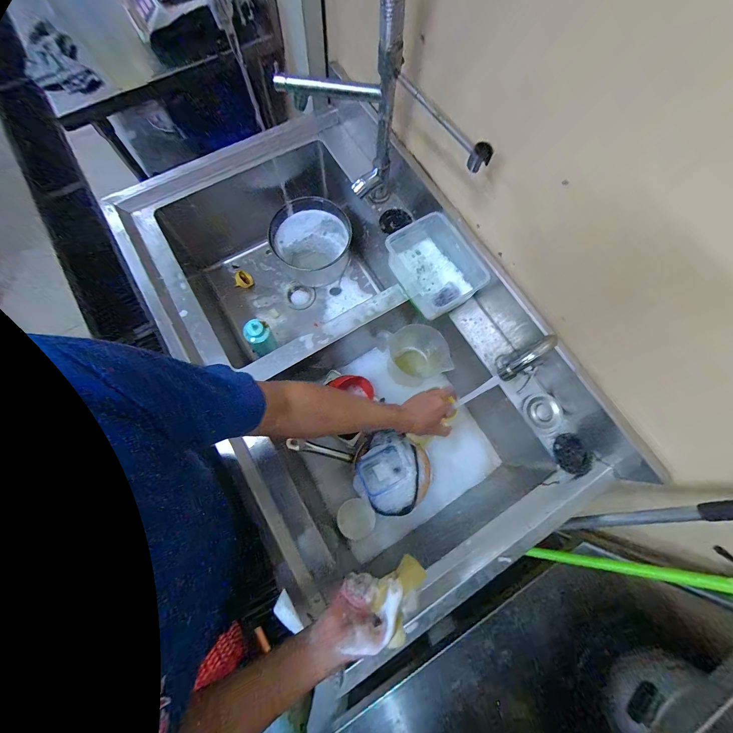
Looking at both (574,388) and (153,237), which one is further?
(153,237)

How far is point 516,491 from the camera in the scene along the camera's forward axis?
0.68m

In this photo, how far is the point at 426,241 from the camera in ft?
2.54

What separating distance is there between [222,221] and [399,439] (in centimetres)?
87.6

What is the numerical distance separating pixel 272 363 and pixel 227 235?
23.54 inches

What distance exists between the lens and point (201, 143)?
132.5cm

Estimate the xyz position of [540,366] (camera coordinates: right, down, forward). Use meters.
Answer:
(0.381, 0.001, 0.673)

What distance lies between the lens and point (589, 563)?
26.57 inches

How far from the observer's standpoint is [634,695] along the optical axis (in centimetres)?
62.4

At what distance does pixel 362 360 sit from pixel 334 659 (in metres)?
0.70

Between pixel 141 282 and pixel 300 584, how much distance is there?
2.610ft

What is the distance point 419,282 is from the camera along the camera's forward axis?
29.52 inches

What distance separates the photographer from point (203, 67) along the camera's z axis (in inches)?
35.59

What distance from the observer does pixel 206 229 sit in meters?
0.97

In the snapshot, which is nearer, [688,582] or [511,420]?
[688,582]

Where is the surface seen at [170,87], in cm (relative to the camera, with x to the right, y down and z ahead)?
(-63.2, -90.1, 99.6)

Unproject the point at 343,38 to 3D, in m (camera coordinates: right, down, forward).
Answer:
(-0.065, -0.933, 0.879)

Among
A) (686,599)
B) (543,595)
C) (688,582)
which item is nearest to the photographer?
(688,582)

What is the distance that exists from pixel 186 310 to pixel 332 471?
0.55m

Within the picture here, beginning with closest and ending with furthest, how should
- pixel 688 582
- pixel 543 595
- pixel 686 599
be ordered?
pixel 688 582
pixel 686 599
pixel 543 595

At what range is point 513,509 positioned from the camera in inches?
24.89

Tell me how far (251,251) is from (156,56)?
2.086 ft
